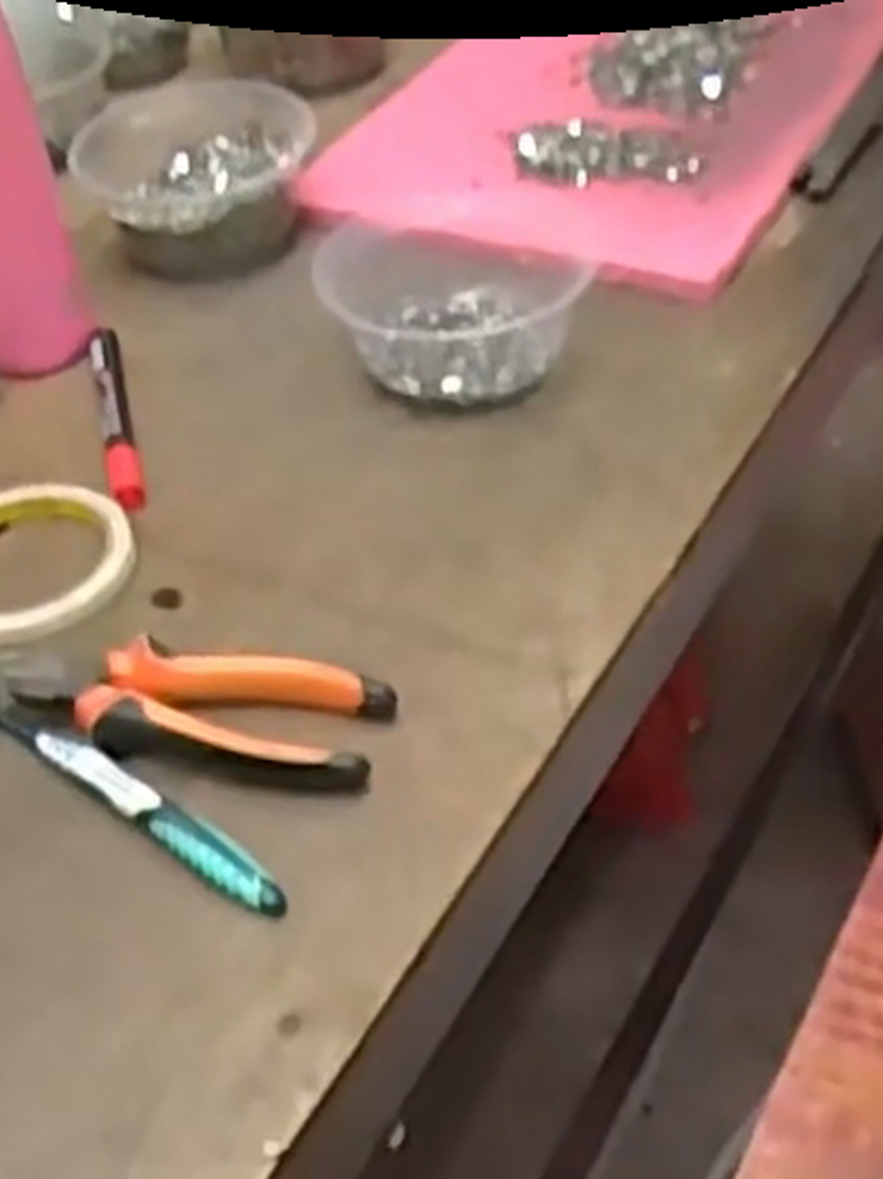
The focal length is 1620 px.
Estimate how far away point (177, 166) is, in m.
0.86
